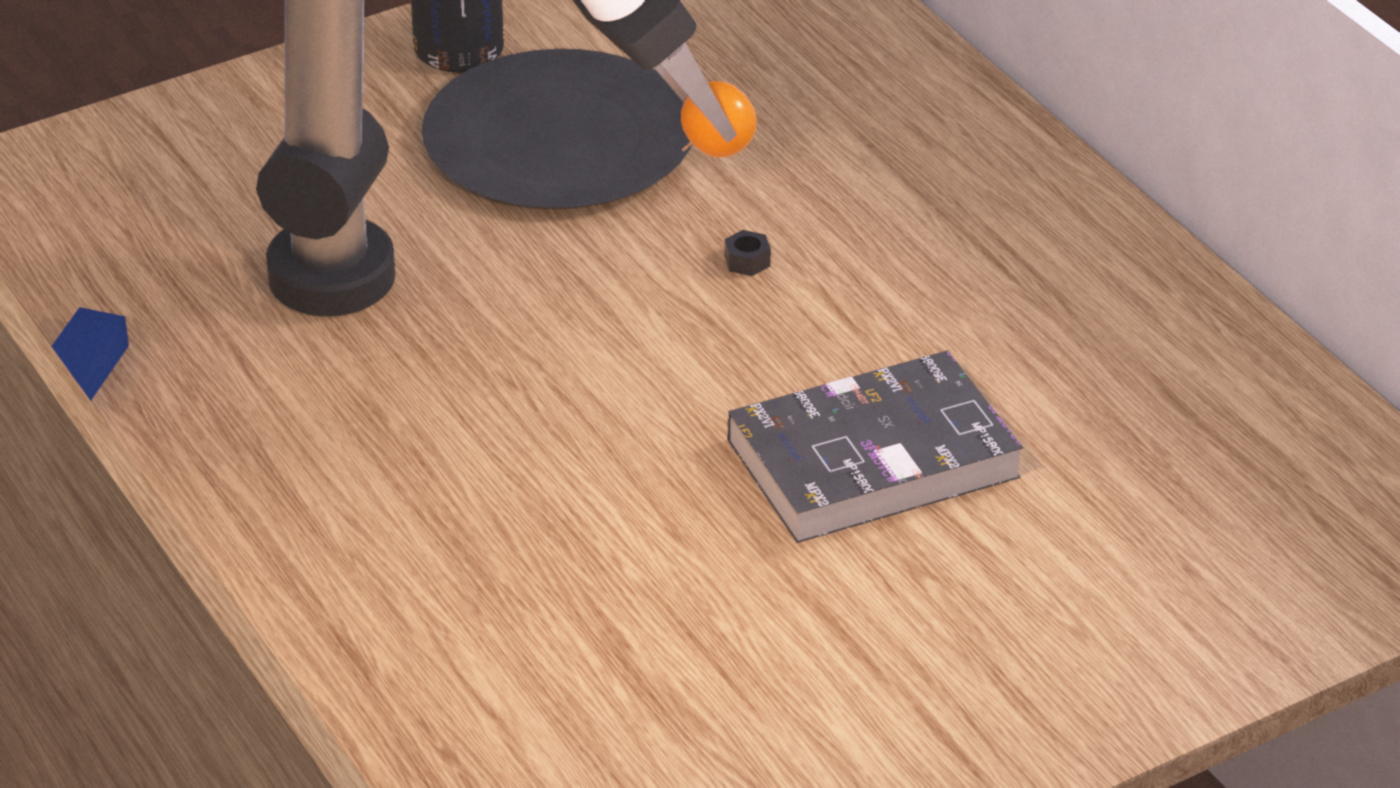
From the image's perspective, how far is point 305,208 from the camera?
9.999 feet

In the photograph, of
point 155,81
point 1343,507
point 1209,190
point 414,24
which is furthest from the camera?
point 155,81

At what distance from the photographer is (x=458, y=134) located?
10.865ft

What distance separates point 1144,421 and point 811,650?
16.05 inches

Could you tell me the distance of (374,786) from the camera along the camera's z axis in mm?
2671

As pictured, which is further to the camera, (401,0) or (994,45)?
(401,0)

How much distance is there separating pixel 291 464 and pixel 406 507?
11.5 centimetres

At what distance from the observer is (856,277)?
10.368 ft

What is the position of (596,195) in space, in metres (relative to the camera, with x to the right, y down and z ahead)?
(-0.096, -0.183, 3.232)

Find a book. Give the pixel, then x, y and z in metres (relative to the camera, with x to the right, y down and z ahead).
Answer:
(873,445), at (0.145, 0.043, 2.929)

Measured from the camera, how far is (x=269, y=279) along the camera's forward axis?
3.13 m

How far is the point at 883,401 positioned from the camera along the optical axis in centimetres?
297.3

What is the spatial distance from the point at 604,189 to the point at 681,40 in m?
0.48

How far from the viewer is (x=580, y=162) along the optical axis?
3.29 metres

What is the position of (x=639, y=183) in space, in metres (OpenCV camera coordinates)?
(-0.056, -0.195, 3.245)

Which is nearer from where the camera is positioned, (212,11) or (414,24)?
(414,24)

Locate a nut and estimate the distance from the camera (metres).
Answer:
[747, 252], 3.155 metres

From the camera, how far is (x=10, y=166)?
10.788 ft

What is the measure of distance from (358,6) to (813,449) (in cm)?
53.4
